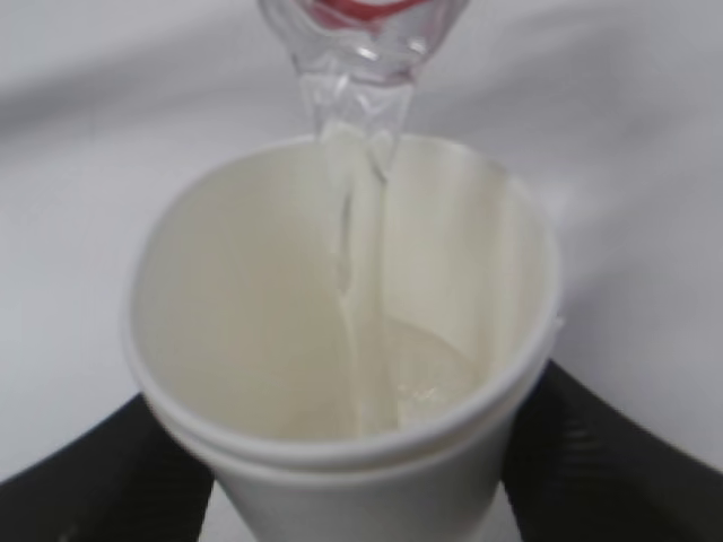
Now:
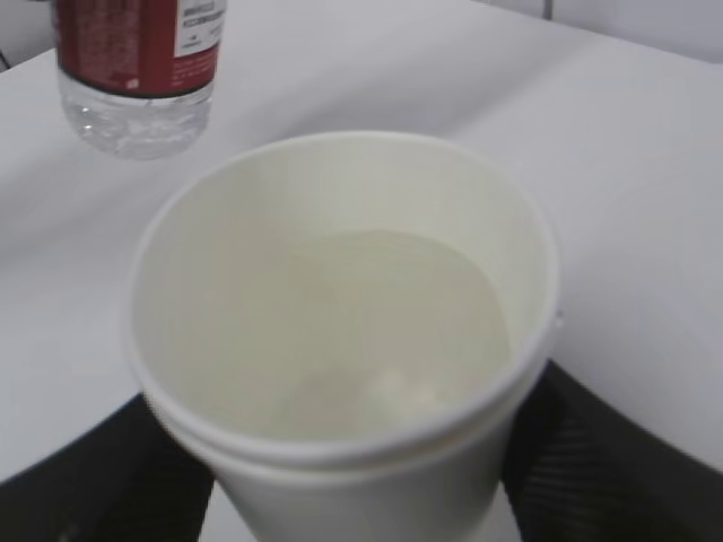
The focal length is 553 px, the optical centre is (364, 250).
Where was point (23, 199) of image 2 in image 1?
[194, 54]
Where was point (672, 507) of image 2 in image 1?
on the gripper
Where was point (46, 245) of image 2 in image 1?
[213, 104]
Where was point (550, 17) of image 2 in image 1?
out of view
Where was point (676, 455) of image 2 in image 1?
on the gripper
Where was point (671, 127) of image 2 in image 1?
out of view
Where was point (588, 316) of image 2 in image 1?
out of view
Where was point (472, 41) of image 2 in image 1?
out of view
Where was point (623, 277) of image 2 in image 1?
out of view
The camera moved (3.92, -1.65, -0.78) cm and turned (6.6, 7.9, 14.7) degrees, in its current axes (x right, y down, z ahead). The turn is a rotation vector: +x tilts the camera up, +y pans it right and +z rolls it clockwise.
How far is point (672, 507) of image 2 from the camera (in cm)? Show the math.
In image 1: it moves with the camera, so can't triangulate
Estimated depth ≈ 6.2 cm
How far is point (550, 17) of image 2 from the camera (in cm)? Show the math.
In image 1: out of view, so can't triangulate
Estimated depth ≈ 40.2 cm
